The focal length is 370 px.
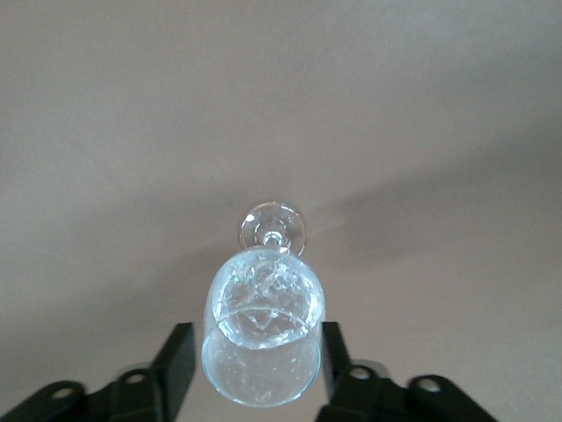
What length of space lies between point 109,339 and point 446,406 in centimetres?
41.8

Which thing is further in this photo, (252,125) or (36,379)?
(36,379)

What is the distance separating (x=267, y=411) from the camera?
450 mm

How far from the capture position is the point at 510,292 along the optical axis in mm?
399

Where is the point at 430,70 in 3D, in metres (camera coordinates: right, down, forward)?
(0.138, -0.129, 0.338)

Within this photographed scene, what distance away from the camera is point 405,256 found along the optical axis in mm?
390

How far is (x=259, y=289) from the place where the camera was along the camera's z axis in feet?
0.646

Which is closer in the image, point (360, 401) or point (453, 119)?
point (360, 401)

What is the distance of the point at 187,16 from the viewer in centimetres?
32.9

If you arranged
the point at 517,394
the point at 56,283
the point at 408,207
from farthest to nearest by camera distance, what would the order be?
the point at 517,394
the point at 56,283
the point at 408,207

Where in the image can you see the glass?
(261, 356)

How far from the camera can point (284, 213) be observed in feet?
1.242

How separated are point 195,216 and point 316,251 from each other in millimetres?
130

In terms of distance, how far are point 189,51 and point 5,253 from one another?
293mm

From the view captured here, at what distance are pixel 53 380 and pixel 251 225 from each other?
1.022 ft

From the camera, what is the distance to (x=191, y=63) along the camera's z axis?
1.118 feet

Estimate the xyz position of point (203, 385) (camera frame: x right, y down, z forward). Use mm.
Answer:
(-92, 207, 441)

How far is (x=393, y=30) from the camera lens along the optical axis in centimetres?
32.9
